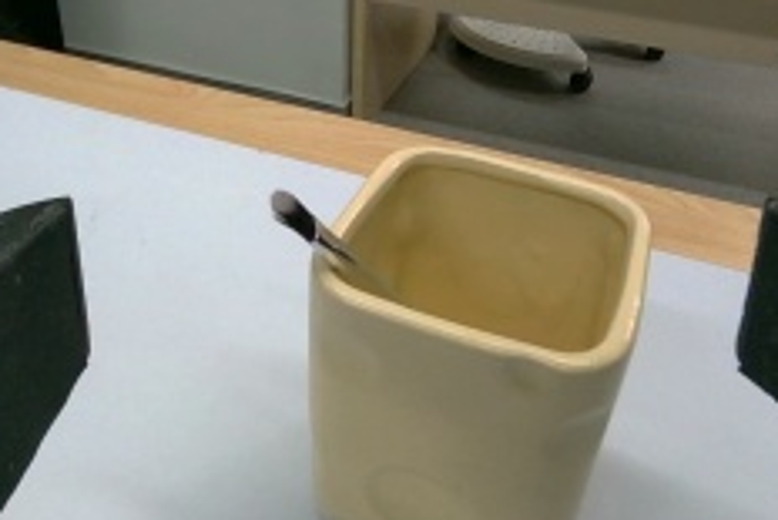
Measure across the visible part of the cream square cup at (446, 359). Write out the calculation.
True size ~ 7.4 cm
Opposite edges: (314, 318), (608, 409)
Apparent size = sqrt((608 - 314)**2 + (409 - 318)**2) = 308 px
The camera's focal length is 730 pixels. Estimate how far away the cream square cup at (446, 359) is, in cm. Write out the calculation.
Distance = focal length * true size / apparent size = 730 * 7.4 / 308 = 17.5 cm
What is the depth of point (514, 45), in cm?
184.0
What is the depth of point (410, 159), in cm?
23.3
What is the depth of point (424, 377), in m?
0.18
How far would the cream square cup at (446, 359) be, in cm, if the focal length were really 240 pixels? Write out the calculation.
Distance = focal length * true size / apparent size = 240 * 7.4 / 308 = 5.8 cm
